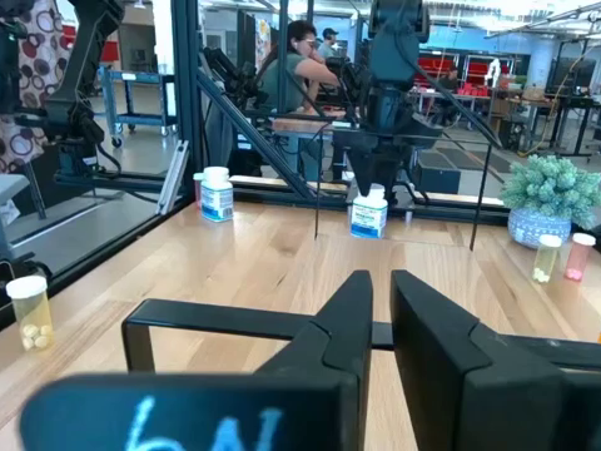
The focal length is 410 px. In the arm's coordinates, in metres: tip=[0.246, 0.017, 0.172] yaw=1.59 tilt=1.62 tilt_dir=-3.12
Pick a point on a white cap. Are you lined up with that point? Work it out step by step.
White cap: pixel (25, 287)
Going straight down, the gripper lands: below the image
Offset right in the image ≈ -0.270 m
Offset up in the image ≈ 0.205 m
Image right, in the arm's axes = (cos(yaw), sin(yaw)) = (cos(1.59), sin(1.59)) = (-0.019, 1.000)
Image up, in the arm's axes = (-sin(yaw), cos(yaw)) = (-1.000, -0.019)
Move = offset right · image right + offset up · image up = -0.270 · (-0.019, 1.000) + 0.205 · (-1.000, -0.019) = (-0.200, -0.274) m
Goal = tip + move = (0.246, 0.017) + (-0.200, -0.274) = (0.046, -0.257) m
Length of the move = √((-0.200)² + (-0.274)²) = 0.339 m
Lined up (within 0.02 m)? 0.339 ≥ 0.02, so no
